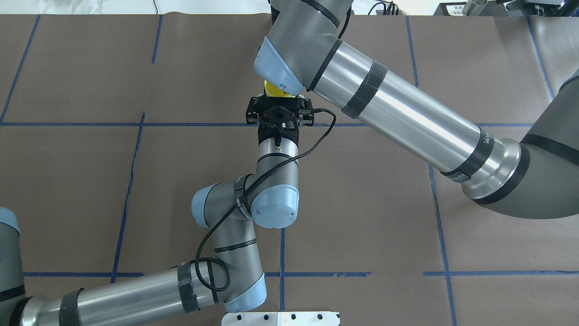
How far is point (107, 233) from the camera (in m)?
0.789
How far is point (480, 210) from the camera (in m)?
0.802
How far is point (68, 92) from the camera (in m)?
0.933
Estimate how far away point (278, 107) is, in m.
0.538
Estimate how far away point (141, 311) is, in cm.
48.7
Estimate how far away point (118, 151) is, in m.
0.862
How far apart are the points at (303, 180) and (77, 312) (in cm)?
53.9
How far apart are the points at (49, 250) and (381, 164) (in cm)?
85.9
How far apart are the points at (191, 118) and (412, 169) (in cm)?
63.2
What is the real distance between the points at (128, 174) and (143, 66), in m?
0.351
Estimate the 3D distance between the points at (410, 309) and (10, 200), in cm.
102.7
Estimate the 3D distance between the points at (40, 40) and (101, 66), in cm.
22.6
